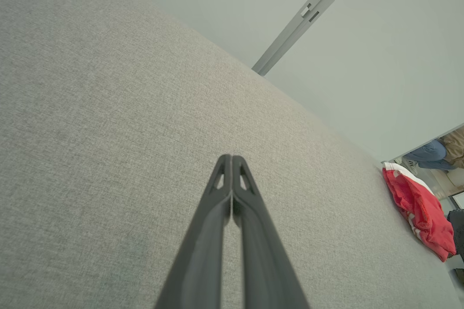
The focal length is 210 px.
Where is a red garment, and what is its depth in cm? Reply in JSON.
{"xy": [420, 211], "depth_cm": 42.7}
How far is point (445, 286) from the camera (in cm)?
39.7
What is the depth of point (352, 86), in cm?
78.2
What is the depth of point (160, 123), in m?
0.212
